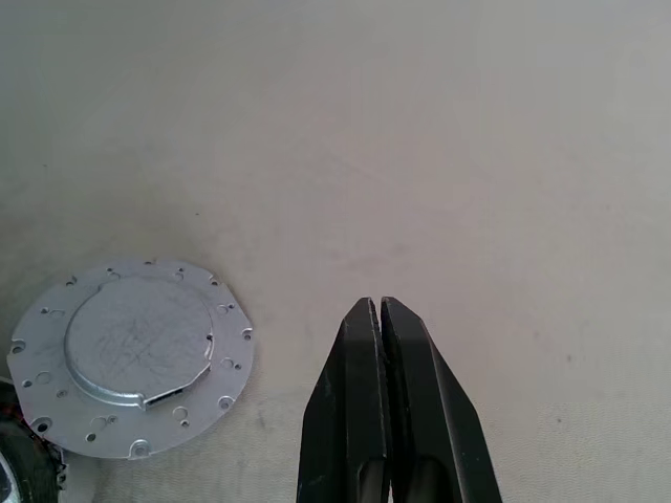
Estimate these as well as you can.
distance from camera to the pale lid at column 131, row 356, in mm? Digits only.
171
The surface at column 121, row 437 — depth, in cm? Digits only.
16.1
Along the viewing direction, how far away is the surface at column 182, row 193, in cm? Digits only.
24.4
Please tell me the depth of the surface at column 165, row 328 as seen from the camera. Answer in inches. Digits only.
7.2
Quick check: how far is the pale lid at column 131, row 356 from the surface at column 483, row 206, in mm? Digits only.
211
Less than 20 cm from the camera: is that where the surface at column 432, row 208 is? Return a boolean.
false
